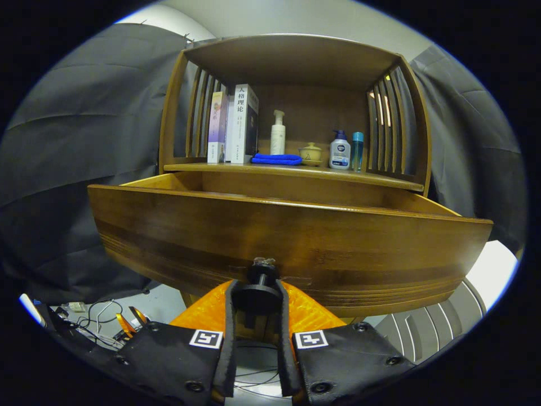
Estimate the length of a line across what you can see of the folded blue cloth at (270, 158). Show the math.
True size ≈ 13.4 cm
Opposite edges: (252, 158), (301, 160)
Size in pixels = √((301 − 252)² + (160 − 158)²) = 49 px
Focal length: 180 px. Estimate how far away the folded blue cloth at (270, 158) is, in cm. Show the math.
Distance = focal length × true size ÷ size in pixels = 180 × 13.4 ÷ 49 = 49.2 cm
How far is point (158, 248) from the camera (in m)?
0.170
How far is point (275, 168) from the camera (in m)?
0.310
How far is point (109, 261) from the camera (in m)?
0.678
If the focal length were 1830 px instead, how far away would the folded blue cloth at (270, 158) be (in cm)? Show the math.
Distance = focal length × true size ÷ size in pixels = 1830 × 13.4 ÷ 49 = 500.4 cm
